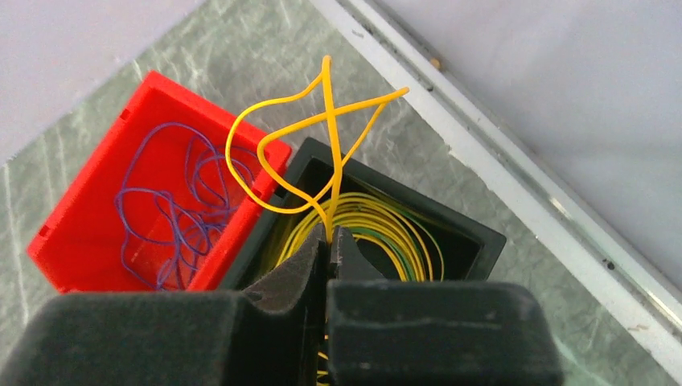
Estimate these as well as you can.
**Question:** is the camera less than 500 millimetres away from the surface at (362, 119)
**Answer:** yes

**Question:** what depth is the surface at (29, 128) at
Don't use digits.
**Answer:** three hundred thirty millimetres

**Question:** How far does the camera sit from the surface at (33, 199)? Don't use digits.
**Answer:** three hundred twenty-four millimetres

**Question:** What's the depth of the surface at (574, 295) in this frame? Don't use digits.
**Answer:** two hundred twenty-seven millimetres

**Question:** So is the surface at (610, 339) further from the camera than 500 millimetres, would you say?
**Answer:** no

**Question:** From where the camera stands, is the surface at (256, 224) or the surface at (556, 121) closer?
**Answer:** the surface at (256, 224)

